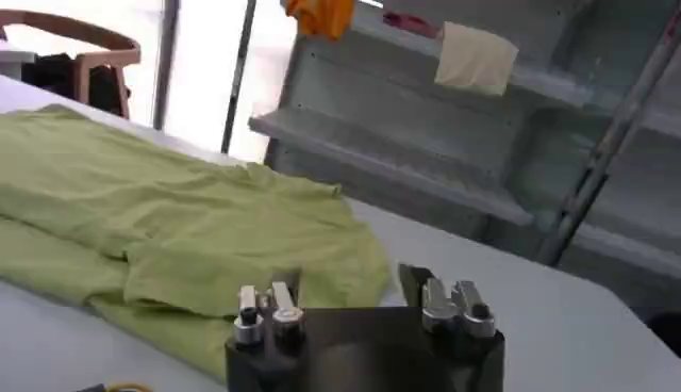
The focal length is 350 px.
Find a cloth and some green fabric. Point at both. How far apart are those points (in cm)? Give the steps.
Cloth: pixel (479, 54), depth ≈ 92.5 cm
Green fabric: pixel (140, 228), depth ≈ 31.9 cm
Gap in the image plane ≈ 68.0 cm
Depth gap = 92.5 − 31.9 = 60.6 cm
Total distance = √(gap in the image plane² + depth gap²) = √(68.0² + 60.6²) = 91.1 cm
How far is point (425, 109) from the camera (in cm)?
133.6
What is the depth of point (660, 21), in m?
0.823
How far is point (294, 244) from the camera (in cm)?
37.5
